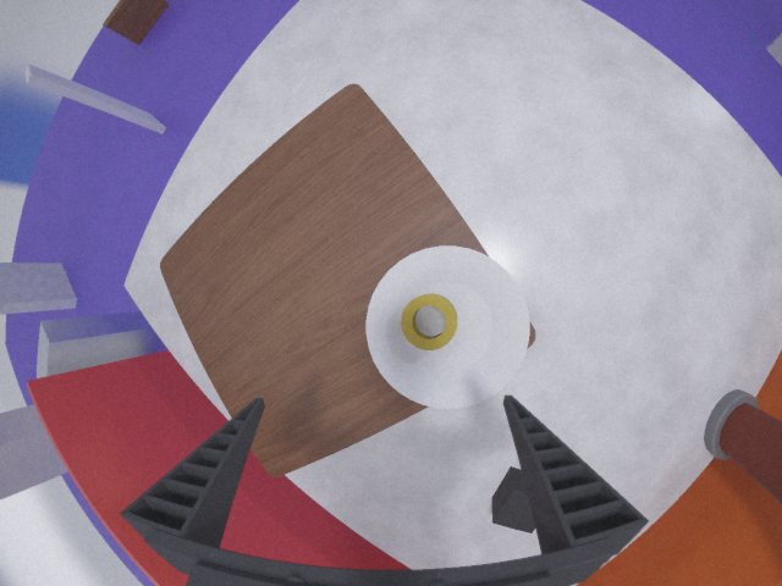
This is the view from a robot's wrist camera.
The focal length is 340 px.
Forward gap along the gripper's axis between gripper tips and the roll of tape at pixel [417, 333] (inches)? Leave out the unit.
6.8

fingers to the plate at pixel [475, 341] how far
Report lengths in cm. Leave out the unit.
20.9

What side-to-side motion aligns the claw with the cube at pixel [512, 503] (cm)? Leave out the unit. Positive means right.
12.5

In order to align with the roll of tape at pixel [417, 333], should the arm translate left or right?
right

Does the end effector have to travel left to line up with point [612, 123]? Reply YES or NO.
NO

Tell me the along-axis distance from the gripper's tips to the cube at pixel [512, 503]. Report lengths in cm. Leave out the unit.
6.7

